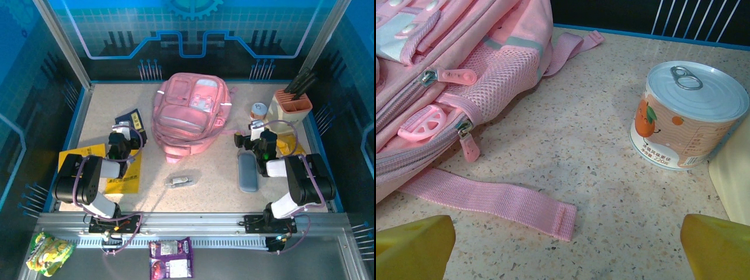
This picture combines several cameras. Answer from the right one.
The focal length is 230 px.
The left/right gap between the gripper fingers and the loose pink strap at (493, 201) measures 5.3 centimeters to the left.
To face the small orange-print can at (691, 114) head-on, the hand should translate 8.8 centimeters to the right and 2.0 centimeters up.
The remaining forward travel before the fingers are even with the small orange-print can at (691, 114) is 8.4 centimeters.
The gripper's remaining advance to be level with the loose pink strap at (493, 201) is 6.1 centimeters.
